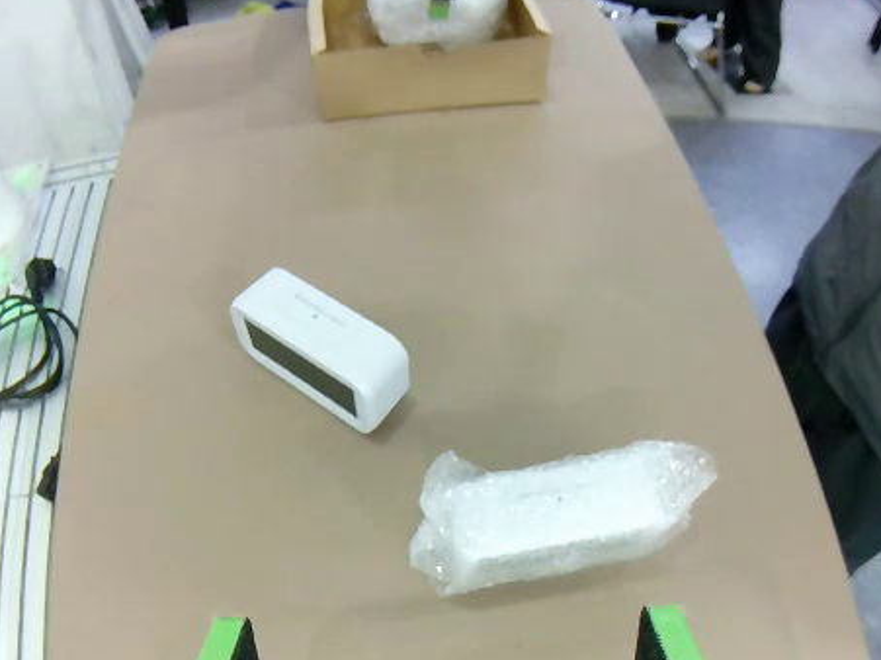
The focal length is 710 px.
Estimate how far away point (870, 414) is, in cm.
63.8
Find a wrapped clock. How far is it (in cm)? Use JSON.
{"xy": [563, 516], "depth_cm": 41.8}
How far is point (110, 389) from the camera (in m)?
0.55
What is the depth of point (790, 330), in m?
0.78
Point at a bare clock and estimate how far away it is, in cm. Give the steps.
Pixel: (319, 348)
Edges: (243, 293), (399, 400)
Size in the image = sqrt((399 - 243)^2 + (400 - 293)^2) = 189 px
Actual size: about 14.0 cm
Distance = focal length * actual size / size in the image = 710 * 14.0 / 189 = 52.6 cm
